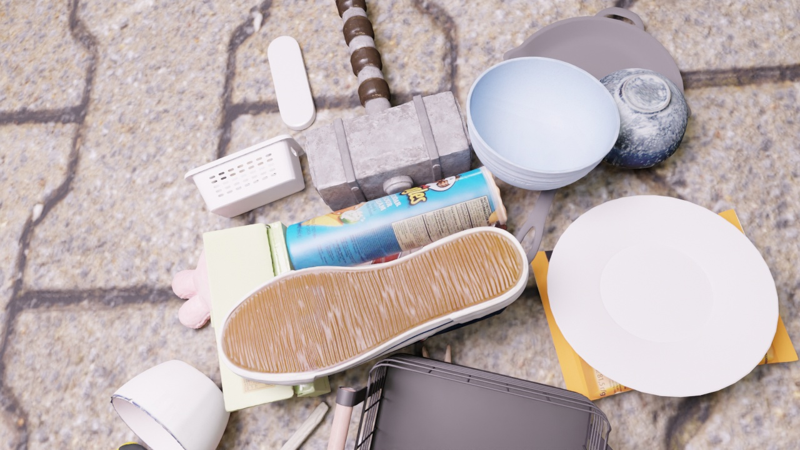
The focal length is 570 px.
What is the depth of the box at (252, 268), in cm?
59.8
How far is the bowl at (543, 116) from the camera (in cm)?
58.7
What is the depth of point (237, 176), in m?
0.642
